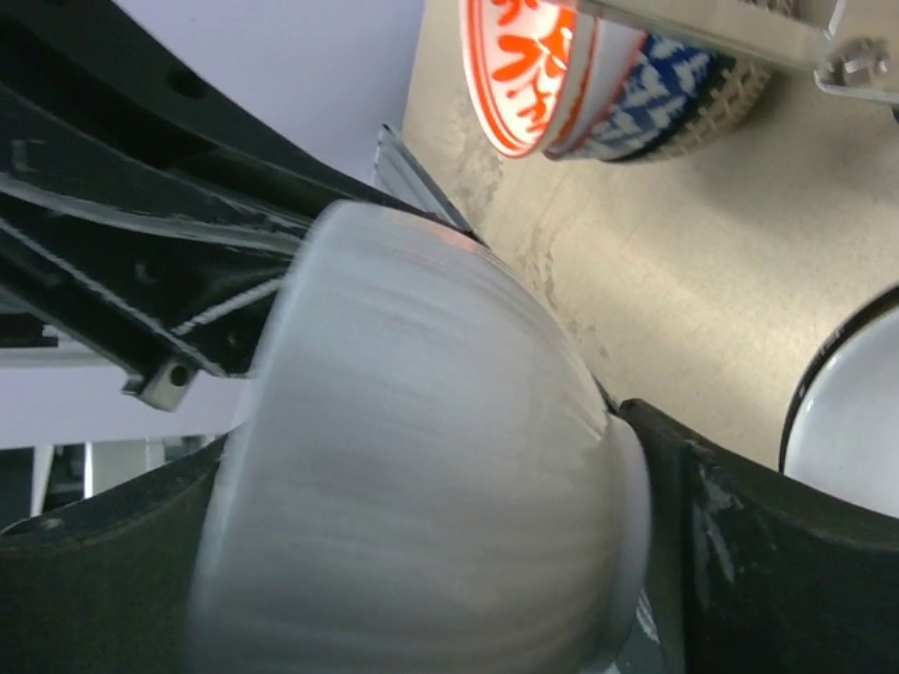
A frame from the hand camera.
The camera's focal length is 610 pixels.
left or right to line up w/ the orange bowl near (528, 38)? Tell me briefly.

Looks like right.

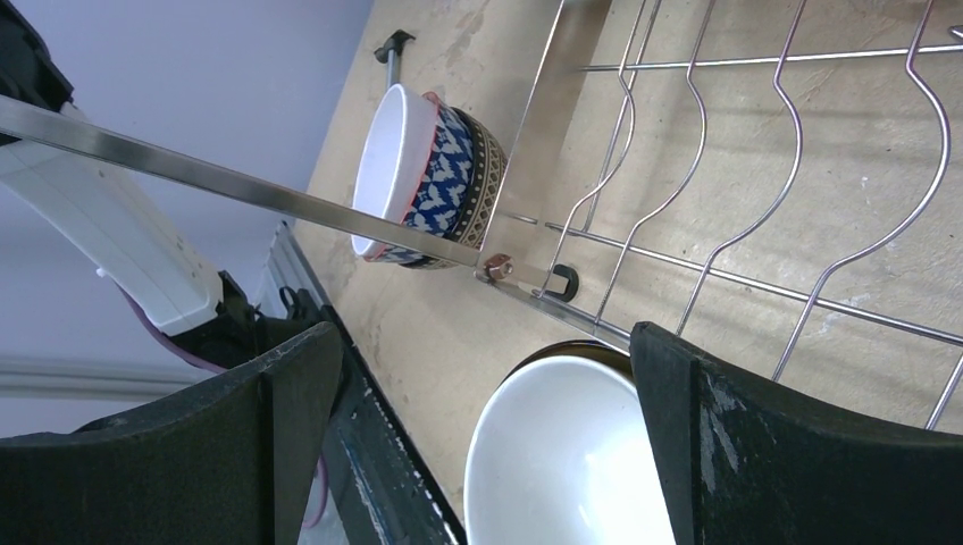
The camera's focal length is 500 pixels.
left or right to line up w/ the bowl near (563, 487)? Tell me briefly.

Looks like right.

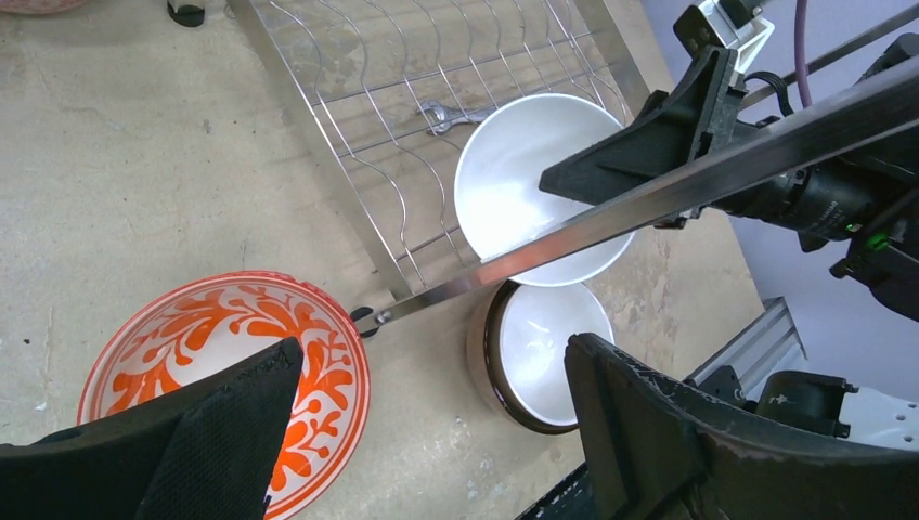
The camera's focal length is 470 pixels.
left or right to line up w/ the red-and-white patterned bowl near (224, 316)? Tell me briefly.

Looks like left.

